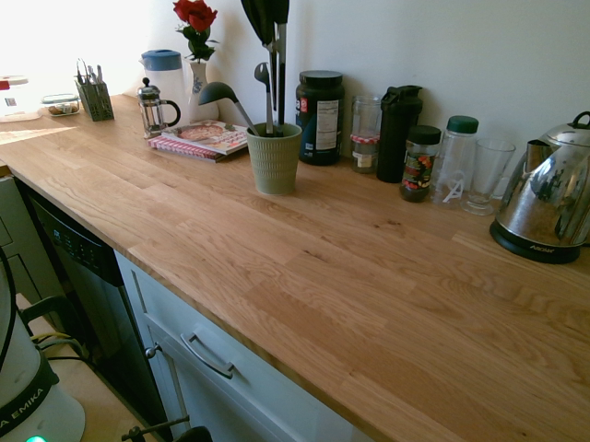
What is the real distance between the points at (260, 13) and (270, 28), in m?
0.036
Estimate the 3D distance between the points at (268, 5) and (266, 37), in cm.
5.4
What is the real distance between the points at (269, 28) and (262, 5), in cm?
4.8
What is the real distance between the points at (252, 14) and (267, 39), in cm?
4.9
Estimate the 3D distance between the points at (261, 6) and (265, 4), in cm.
0.8
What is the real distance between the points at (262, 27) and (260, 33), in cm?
1.6
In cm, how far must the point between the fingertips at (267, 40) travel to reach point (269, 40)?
1.1
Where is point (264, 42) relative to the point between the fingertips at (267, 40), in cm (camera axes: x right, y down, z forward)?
-0.7, 0.6, -0.6
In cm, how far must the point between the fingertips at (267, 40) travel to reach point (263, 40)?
1.4
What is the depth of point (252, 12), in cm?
65.6
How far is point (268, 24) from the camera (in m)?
0.669
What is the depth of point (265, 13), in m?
0.647
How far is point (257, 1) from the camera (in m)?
0.631
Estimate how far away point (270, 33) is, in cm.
68.7
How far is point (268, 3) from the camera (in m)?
0.641
